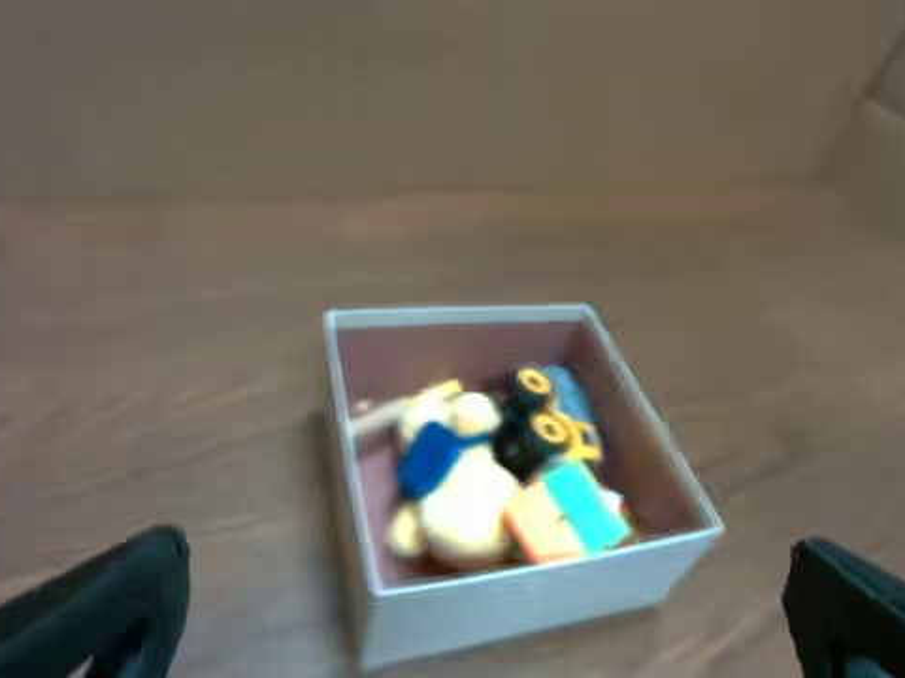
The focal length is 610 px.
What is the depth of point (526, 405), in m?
0.415
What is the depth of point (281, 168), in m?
0.622
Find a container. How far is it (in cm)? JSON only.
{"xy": [427, 613], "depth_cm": 29.1}
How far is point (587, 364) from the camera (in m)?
0.456
